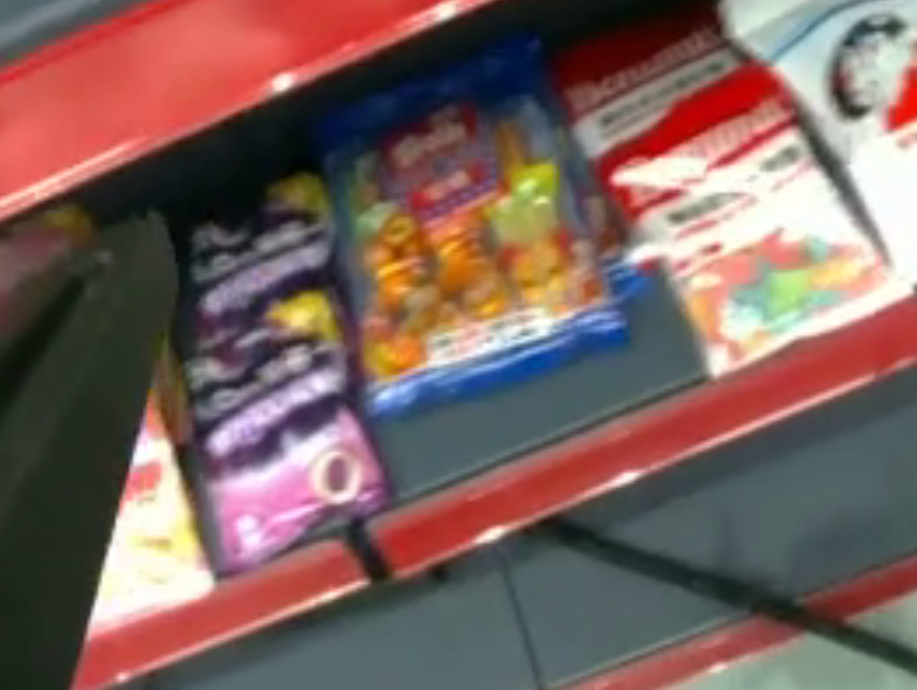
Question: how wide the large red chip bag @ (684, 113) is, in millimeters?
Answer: around 114 millimeters

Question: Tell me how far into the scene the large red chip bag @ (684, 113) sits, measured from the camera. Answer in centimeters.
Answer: around 71.9 centimeters

